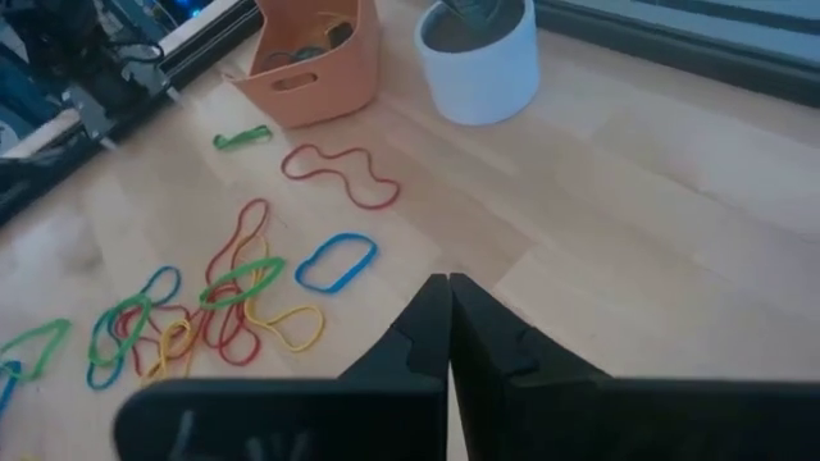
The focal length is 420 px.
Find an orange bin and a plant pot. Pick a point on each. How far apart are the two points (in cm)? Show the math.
Orange bin: at (305, 91), depth: about 39.5 cm
Plant pot: at (482, 78), depth: about 32.8 cm
Difference across the image: about 15.7 cm
Depth difference = 39.5 - 32.8 = 6.7 cm
Distance = sqrt(difference across the image^2 + depth difference^2) = sqrt(15.7^2 + 6.7^2) = 17.1 cm
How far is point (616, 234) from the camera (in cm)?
27.7
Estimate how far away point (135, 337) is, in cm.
35.7
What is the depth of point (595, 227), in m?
0.28
